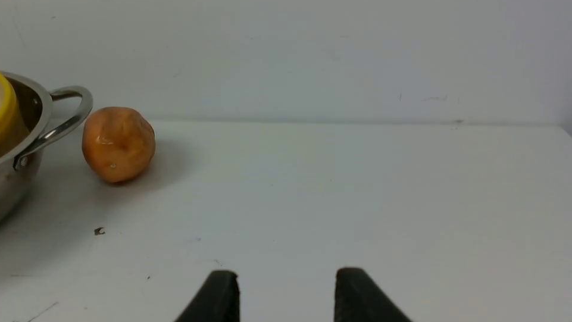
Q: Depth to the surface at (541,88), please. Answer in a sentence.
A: The depth is 55.1 cm.
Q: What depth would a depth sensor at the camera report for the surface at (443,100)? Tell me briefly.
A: Close to 56.5 cm.
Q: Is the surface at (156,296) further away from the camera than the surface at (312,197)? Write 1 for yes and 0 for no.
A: 0
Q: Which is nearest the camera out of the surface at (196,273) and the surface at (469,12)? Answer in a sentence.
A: The surface at (196,273) sits closer.
